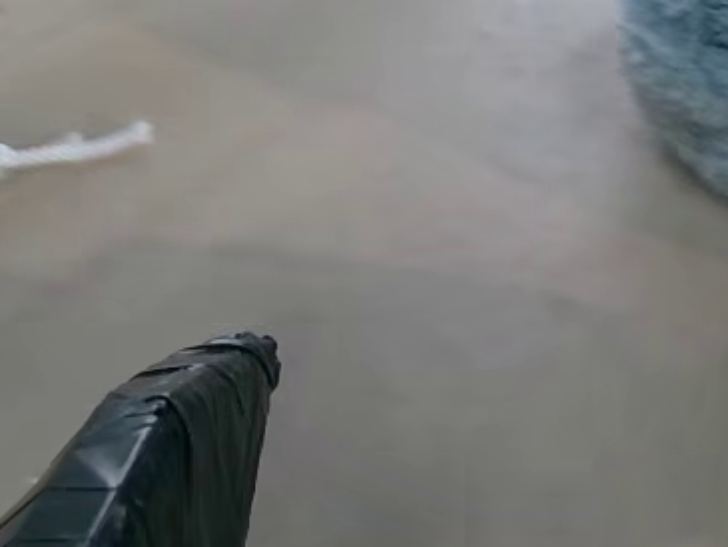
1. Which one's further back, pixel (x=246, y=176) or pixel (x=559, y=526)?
pixel (x=246, y=176)
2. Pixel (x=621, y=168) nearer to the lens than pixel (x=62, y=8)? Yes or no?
yes
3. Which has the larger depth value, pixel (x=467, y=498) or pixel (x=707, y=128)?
pixel (x=707, y=128)
